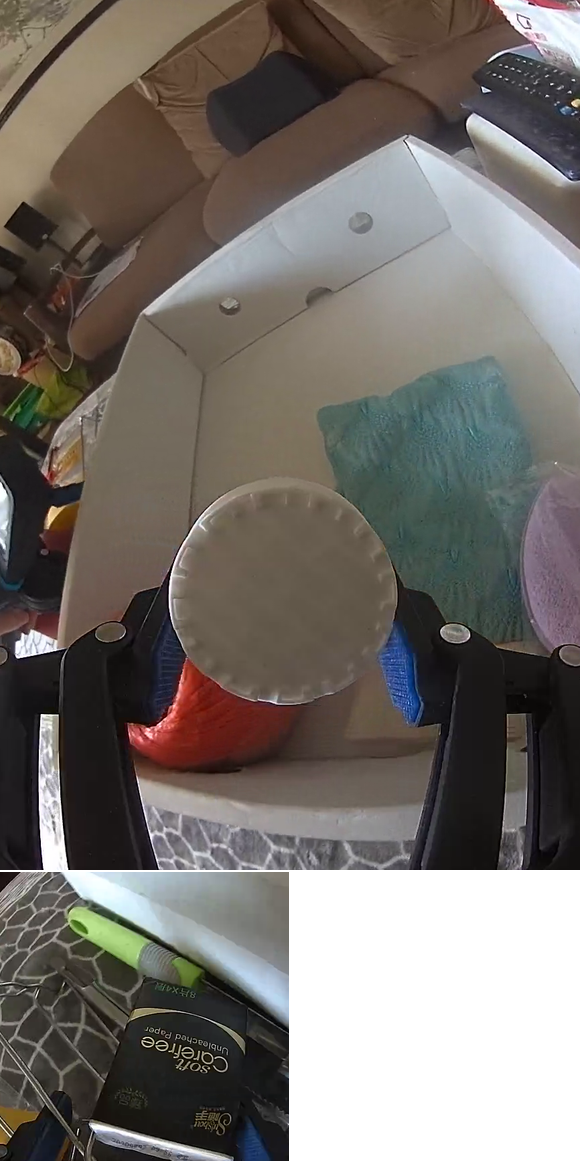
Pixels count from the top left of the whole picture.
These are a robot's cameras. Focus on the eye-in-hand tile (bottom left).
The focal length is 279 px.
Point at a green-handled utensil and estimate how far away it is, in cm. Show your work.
Position in the image: (123, 941)
Endpoints: (125, 963), (140, 934)
Span in pixels = √((140 - 125)² + (963 - 934)²) = 33 px
True span ≈ 2.0 cm
Depth = focal length × true span / span in pixels = 279 × 2.0 / 33 = 16.9 cm
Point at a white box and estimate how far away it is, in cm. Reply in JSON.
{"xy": [241, 923], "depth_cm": 7.6}
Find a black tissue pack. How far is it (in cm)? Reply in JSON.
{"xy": [178, 1058], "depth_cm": 10.8}
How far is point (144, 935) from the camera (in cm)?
17.4
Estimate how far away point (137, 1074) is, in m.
0.10
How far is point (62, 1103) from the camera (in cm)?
10.6
